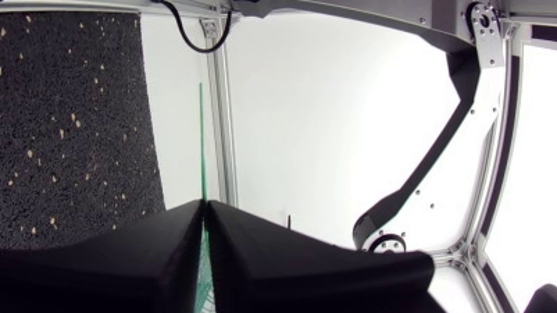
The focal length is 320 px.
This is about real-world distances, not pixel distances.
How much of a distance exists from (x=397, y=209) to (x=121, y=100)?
1.014 ft

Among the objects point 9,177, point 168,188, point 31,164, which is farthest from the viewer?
point 168,188

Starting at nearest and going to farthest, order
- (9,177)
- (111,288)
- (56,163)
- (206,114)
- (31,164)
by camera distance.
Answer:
(111,288), (9,177), (31,164), (56,163), (206,114)

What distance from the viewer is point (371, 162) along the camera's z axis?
2.625 feet

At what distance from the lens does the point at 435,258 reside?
34.54 inches

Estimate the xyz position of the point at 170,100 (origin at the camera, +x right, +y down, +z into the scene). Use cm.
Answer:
(-16.5, -8.5, 46.0)

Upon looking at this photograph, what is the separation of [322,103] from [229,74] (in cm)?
23.4

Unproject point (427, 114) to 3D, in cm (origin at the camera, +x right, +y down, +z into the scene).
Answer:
(38.8, -9.5, 74.7)

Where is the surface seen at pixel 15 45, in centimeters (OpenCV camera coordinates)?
(-16.9, -7.1, 14.4)

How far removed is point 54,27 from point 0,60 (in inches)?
2.51

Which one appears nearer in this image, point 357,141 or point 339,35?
point 339,35

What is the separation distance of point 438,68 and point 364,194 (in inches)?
14.81

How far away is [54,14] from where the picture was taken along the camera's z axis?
17.9 centimetres

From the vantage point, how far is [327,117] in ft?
2.50

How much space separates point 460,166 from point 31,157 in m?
0.93

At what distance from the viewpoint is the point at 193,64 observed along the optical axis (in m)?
0.58

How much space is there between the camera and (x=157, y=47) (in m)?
0.41

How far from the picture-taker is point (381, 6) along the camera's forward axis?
0.29m

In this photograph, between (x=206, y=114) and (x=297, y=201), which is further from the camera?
(x=297, y=201)

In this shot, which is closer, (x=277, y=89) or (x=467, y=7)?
(x=467, y=7)

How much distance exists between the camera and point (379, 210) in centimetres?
33.1

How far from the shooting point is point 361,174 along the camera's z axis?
0.81 metres

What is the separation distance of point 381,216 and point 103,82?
1.022 ft
